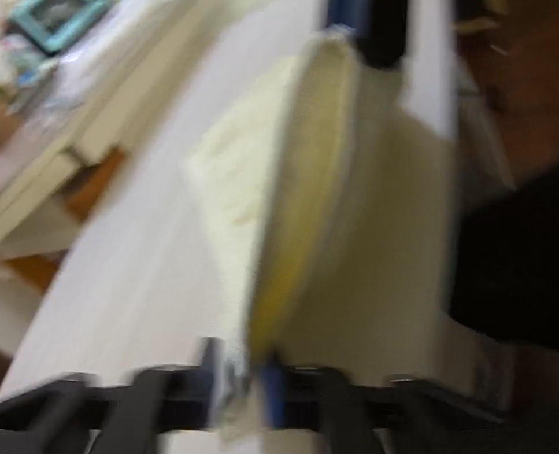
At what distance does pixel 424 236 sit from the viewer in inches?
7.07

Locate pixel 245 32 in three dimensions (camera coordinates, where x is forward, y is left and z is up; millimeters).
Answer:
(532, 40, 258)

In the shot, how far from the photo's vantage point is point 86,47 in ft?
1.843

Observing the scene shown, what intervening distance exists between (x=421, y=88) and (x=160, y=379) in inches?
8.66

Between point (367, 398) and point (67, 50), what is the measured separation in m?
1.974

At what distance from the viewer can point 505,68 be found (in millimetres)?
1202

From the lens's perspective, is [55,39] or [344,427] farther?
[55,39]

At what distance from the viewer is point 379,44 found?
0.112 meters

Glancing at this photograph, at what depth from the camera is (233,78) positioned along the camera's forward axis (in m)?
0.441

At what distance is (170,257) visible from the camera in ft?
0.960

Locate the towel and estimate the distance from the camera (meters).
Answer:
[310,184], 0.108 meters

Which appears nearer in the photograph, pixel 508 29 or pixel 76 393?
pixel 76 393

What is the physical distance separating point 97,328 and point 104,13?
1.943m

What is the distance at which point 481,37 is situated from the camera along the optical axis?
136.0 cm

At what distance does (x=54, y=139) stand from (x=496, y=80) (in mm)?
1268

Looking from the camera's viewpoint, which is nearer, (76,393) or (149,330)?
(76,393)

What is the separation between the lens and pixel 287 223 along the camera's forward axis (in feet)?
0.351

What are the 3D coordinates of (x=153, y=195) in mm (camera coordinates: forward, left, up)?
(378, 113, 29)
